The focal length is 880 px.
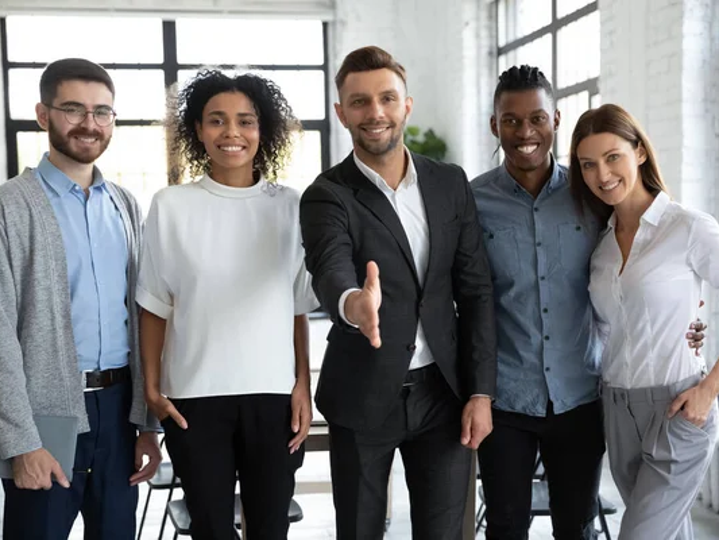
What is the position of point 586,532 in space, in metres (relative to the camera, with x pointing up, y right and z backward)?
(-0.73, 0.63, -2.43)

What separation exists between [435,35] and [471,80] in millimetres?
987

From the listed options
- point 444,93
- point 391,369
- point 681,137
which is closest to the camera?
point 391,369

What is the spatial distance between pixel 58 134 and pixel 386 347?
3.44ft

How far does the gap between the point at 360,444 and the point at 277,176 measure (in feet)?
2.63

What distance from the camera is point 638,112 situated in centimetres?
485

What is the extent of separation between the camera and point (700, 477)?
2240 millimetres

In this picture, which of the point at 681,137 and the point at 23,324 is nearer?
the point at 23,324

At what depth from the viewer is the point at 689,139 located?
440cm

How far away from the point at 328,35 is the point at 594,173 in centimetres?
712

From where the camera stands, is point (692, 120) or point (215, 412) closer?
point (215, 412)

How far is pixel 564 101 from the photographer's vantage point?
6.58 metres

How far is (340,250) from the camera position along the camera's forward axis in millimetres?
2057

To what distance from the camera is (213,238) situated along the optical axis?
223cm

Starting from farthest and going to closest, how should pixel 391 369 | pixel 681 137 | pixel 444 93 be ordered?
pixel 444 93, pixel 681 137, pixel 391 369

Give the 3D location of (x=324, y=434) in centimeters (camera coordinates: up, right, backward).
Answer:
(-60, -13, -320)

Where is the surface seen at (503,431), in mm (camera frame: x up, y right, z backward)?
(-443, 397, -2408)

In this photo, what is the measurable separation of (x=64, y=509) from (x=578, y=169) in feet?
5.40

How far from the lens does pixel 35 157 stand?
875 cm

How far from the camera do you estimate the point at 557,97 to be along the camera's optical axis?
6.63 meters

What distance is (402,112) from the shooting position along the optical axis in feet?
7.30

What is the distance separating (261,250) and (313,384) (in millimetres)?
1724

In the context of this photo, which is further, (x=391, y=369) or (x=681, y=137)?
(x=681, y=137)
